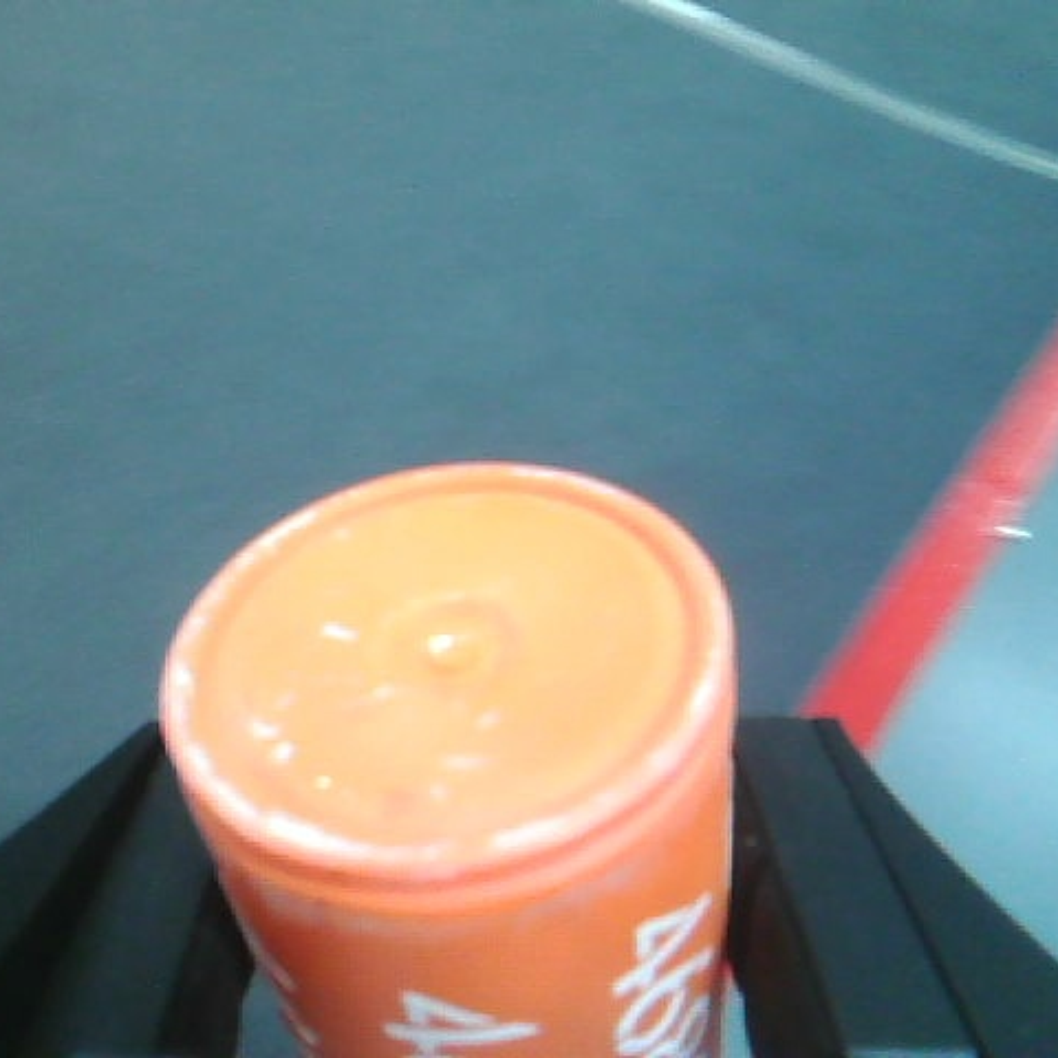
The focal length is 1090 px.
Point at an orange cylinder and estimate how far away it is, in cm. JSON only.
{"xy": [448, 695], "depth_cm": 8.8}
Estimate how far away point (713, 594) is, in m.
0.092
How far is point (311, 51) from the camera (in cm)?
76.9
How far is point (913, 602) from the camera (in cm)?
47.7
